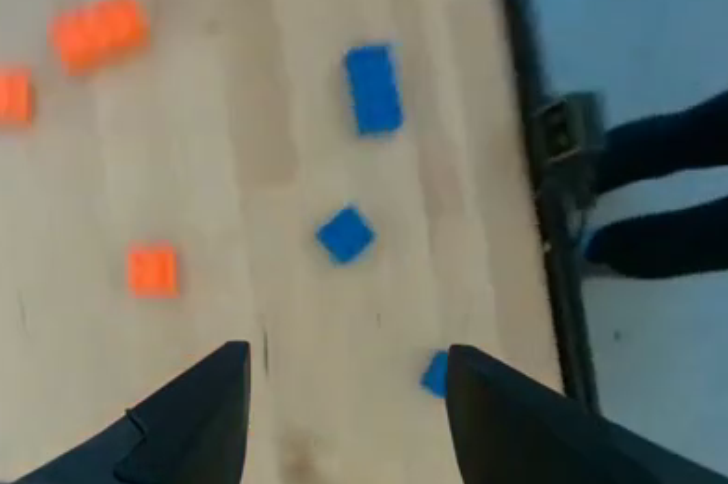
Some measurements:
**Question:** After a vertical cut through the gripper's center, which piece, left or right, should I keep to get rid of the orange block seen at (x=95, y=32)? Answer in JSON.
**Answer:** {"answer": "right"}

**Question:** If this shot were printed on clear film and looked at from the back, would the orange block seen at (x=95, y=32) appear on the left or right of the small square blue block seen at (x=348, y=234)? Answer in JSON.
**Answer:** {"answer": "right"}

